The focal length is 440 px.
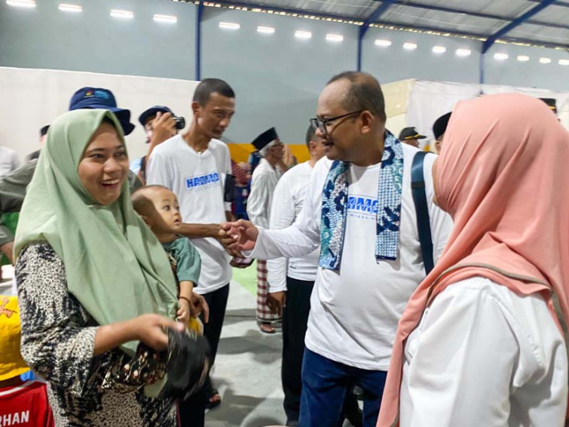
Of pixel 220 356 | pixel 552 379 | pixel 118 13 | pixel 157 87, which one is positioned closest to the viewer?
pixel 552 379

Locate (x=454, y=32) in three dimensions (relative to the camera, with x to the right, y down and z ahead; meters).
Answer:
(5.14, -5.45, 13.22)

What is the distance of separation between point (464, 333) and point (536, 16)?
1499cm

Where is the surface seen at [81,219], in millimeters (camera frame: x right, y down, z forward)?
(-594, 17, 1277)

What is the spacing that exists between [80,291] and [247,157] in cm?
1020

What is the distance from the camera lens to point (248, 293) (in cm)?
605

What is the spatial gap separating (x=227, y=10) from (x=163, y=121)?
923 cm

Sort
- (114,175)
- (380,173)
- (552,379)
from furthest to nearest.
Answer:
(380,173)
(114,175)
(552,379)

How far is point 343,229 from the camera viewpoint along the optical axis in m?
1.81

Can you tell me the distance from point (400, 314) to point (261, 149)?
138 inches

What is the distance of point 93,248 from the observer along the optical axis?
125cm

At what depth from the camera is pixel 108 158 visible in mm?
1359

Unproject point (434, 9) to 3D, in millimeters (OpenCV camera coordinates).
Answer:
(4095, -5568, 11964)

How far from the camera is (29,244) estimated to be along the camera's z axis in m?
1.20

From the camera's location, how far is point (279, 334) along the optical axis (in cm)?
454

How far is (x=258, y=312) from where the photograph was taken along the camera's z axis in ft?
15.3

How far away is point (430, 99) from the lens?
8.37m

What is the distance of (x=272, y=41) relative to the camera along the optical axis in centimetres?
1162

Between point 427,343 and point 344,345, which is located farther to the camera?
point 344,345

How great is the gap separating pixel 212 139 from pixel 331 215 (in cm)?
135

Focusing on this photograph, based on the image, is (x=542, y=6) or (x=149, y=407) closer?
(x=149, y=407)

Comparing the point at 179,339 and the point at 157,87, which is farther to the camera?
the point at 157,87

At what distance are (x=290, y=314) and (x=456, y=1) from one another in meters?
11.7
